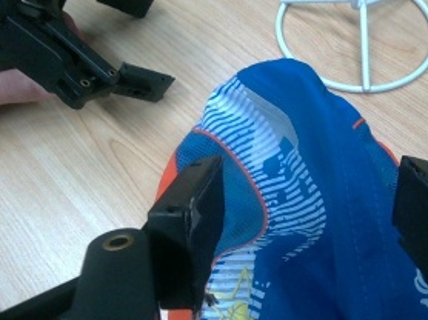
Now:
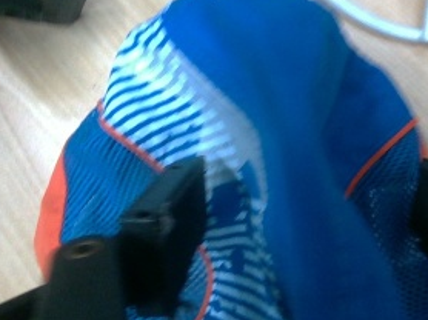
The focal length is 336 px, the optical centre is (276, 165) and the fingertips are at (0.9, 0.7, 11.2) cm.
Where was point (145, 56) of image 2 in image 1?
[224, 98]
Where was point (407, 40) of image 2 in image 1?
[355, 92]
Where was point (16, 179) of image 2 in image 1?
[124, 192]
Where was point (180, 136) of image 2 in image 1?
[244, 135]
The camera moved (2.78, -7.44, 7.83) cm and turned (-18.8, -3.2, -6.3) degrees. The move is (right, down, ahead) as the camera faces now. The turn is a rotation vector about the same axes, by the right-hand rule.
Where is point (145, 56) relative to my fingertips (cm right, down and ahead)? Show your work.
Match in image 1: (224, 98)
Lens distortion: small
With the camera's turn undone = (224, 98) rotated by (18.8, 3.2, 6.3) degrees = (253, -34)
Parallax in x = 253 - 145 = 108 px
Pixels from centre = 253 - 276 = -23 px
Depth = (focal length * move right - pixels from centre * move ahead) / parallax = (336 * 2.78 - (-23) * 7.83) / 108 = (934.08 - (-180.09)) / 108 = 1114.17 / 108 = 10.3 cm
Right of the camera = (x - centre x) * depth / focal length = (145 - 276) * 10.3 / 336 = -4.0 cm
Down from the camera = (y - centre y) * depth / focal length = (56 - 165) * 10.3 / 336 = -3.3 cm
Offset = (right, down, depth) - fingertips = (-4.0, -3.3, 10.3) - (0.9, 0.7, 11.2) = (-4.9, -4.0, -0.9) cm
Would the fingertips close on that exact spot? no
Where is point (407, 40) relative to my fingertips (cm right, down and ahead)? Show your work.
Match in image 1: (355, 92)
Lens distortion: small
With the camera's turn undone = (355, 92) rotated by (18.8, 3.2, 6.3) degrees = (403, -27)
Parallax in y = -27 - 40 = -67 px
Pixels from centre = -27 - 165 = -192 px
Depth = (focal length * move down - pixels from centre * move ahead) / parallax = (336 * (-7.44) - (-192) * 7.83) / (-67) = (-2499.84 - (-1503.36)) / (-67) = -996.48 / (-67) = 14.9 cm
Right of the camera = (x - centre x) * depth / focal length = (407 - 276) * 14.9 / 336 = 5.8 cm
Down from the camera = (y - centre y) * depth / focal length = (40 - 165) * 14.9 / 336 = -5.5 cm
Offset = (right, down, depth) - fingertips = (5.8, -5.5, 14.9) - (0.9, 0.7, 11.2) = (4.9, -6.2, 3.7) cm
Would the fingertips close on that exact spot? no
